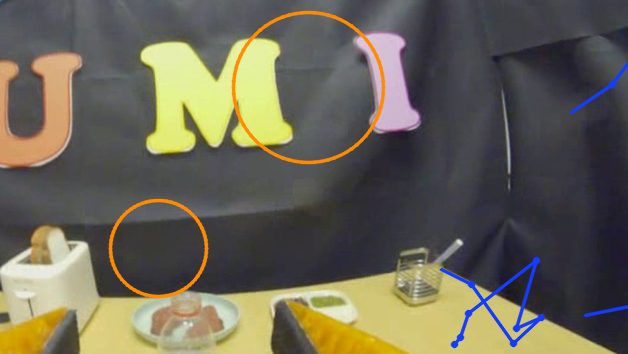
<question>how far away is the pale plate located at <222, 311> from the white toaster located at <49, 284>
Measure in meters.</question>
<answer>Approx. 0.344 m.</answer>
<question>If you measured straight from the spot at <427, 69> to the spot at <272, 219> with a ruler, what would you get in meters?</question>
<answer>Approx. 0.667 m.</answer>
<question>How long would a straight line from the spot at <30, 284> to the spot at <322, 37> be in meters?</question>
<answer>Approx. 0.937 m.</answer>
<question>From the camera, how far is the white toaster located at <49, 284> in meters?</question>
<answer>Approx. 0.504 m.</answer>
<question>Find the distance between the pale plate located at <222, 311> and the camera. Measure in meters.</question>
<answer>Approx. 0.716 m.</answer>
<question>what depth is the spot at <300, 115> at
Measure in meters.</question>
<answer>Approx. 0.949 m.</answer>
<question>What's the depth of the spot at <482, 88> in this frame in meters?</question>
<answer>Approx. 1.111 m.</answer>
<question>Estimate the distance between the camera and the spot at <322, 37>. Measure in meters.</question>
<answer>Approx. 0.965 m.</answer>
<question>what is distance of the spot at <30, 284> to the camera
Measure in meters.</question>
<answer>Approx. 0.486 m.</answer>
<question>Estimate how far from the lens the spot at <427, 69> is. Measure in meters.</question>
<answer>Approx. 1.073 m.</answer>
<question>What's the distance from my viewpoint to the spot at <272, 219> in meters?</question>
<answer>Approx. 0.930 m.</answer>
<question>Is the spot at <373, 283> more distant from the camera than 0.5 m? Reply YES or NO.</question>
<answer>YES.</answer>
